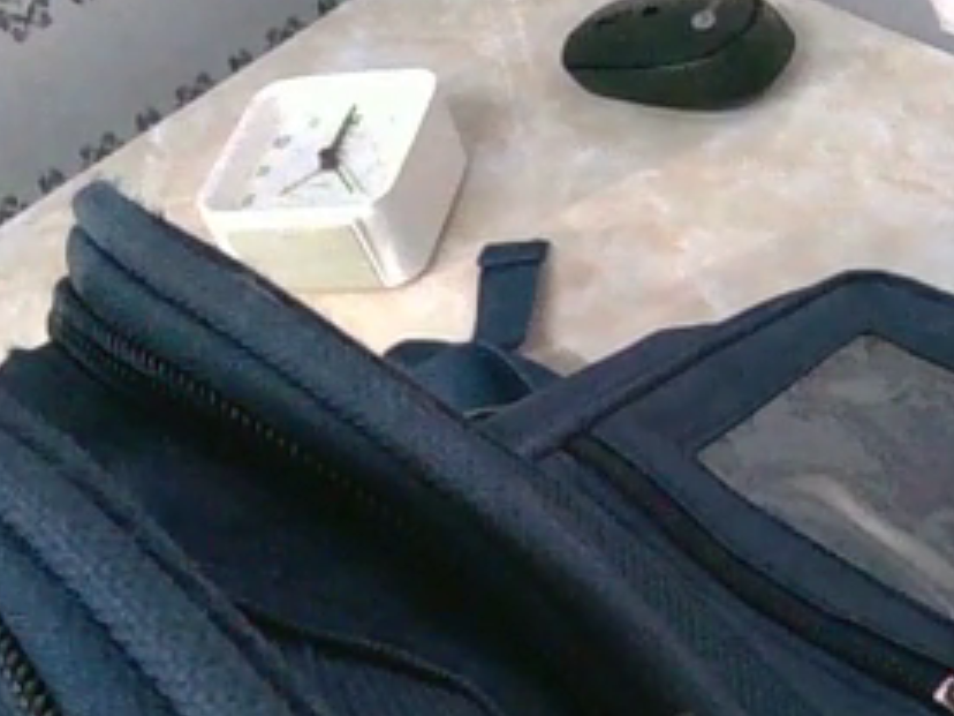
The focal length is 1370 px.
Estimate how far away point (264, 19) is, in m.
0.72
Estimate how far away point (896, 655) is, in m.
0.30
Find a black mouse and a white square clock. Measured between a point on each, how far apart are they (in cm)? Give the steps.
Black mouse: at (689, 50), depth ~ 54.1 cm
White square clock: at (330, 195), depth ~ 51.9 cm
Difference across the image ~ 15.3 cm
Depth difference = 54.1 - 51.9 = 2.2 cm
Total distance = sqrt(difference across the image**2 + depth difference**2) = sqrt(15.3**2 + 2.2**2) = 15.5 cm
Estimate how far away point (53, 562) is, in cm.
7.1
